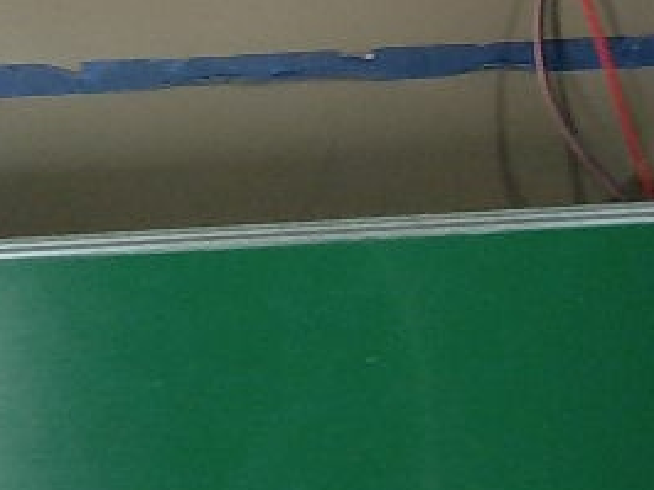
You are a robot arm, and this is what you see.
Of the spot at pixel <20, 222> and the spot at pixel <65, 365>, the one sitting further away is the spot at pixel <20, 222>.
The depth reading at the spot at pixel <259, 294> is two hundred eighty-eight millimetres.
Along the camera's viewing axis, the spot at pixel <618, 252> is two hundred eighty-eight millimetres out.
